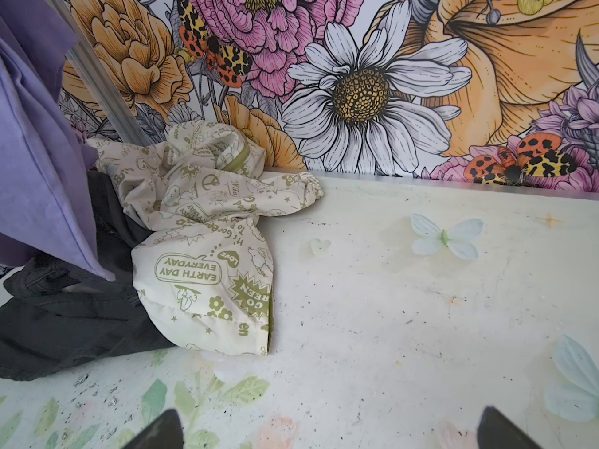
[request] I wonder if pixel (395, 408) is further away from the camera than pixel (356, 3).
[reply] No
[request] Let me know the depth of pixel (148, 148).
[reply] 57.5 centimeters.
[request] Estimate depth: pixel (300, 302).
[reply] It's roughly 40.0 centimeters from the lens.
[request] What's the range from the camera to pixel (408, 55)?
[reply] About 44.4 centimeters.
